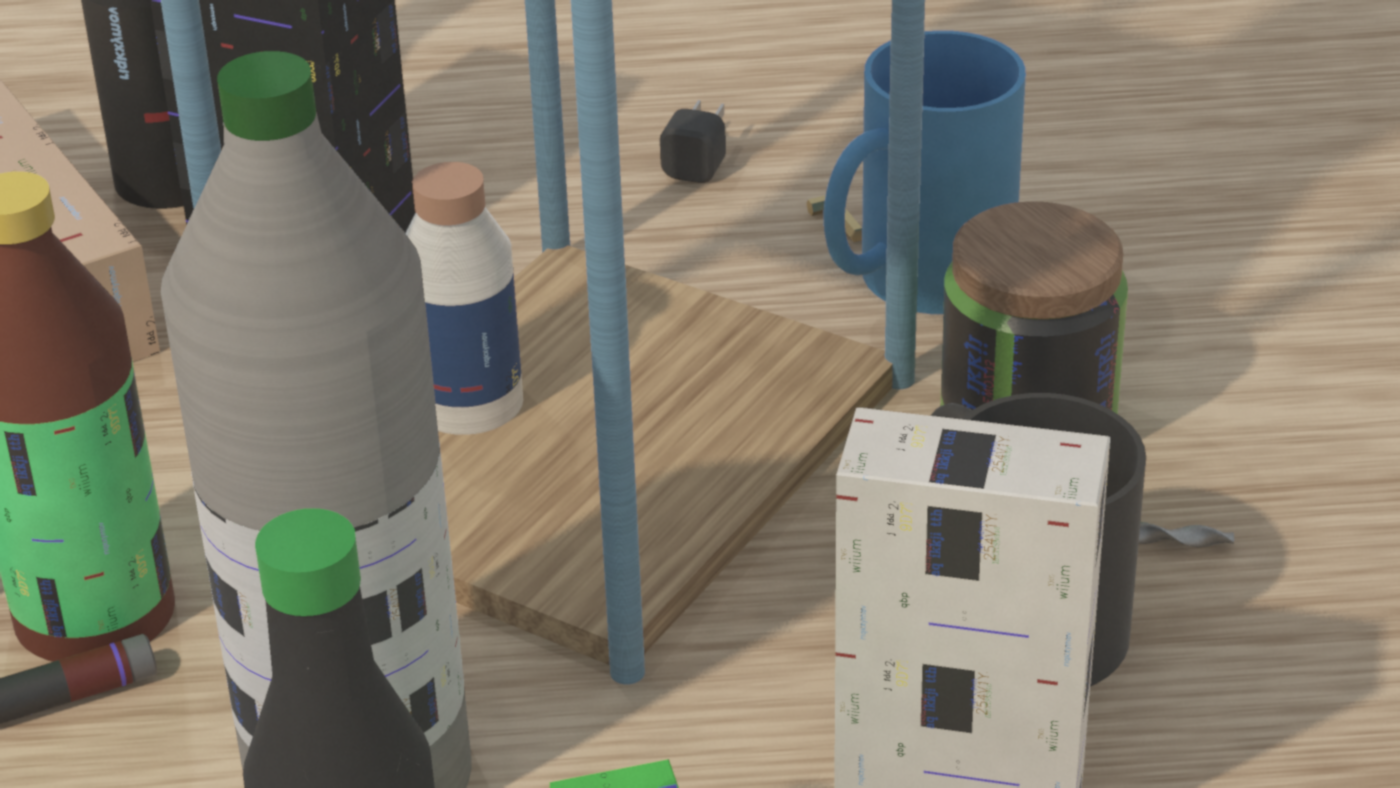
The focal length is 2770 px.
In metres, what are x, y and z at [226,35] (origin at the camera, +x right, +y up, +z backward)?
(-0.219, 0.166, -1.281)

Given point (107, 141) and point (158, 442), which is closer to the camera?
point (158, 442)

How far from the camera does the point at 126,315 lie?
50.56 inches

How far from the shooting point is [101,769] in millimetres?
1082

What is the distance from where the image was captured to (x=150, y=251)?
1.376 metres

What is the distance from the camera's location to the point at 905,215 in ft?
3.977

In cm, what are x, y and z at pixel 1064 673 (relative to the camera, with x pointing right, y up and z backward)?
(12.9, -9.9, -98.1)

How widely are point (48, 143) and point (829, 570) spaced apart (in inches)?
17.85

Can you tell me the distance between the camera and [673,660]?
3.690ft

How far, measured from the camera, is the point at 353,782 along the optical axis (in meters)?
0.857

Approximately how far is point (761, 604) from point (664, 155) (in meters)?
0.334

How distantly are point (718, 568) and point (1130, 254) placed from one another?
0.310 m

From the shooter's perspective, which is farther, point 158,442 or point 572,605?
point 158,442

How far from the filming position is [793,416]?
1.231 metres

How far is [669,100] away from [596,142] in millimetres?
524

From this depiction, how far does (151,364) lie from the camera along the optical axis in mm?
1299

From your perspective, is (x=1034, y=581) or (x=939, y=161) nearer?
(x=1034, y=581)
